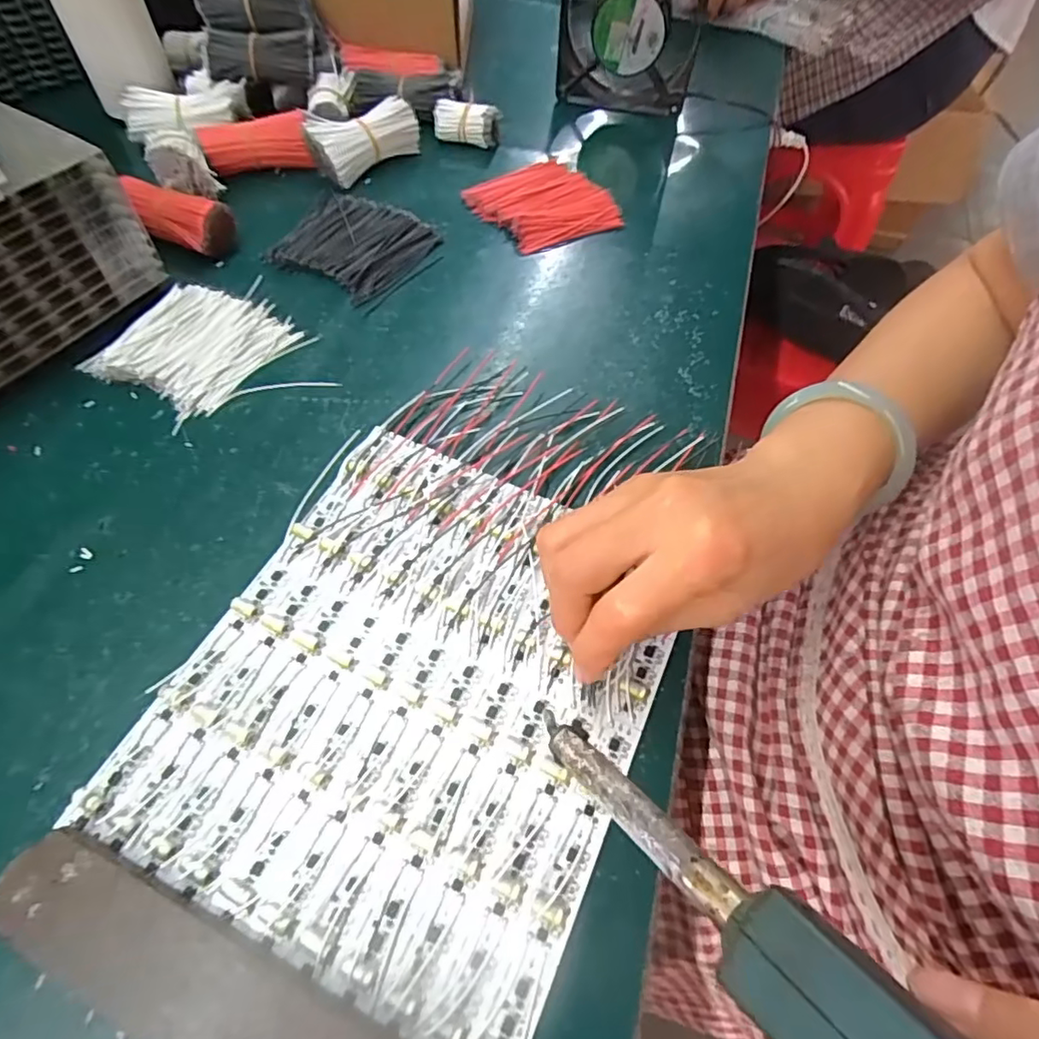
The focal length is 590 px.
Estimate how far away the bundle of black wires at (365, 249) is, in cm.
43.2
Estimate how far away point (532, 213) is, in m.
0.453
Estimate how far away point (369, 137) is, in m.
0.457
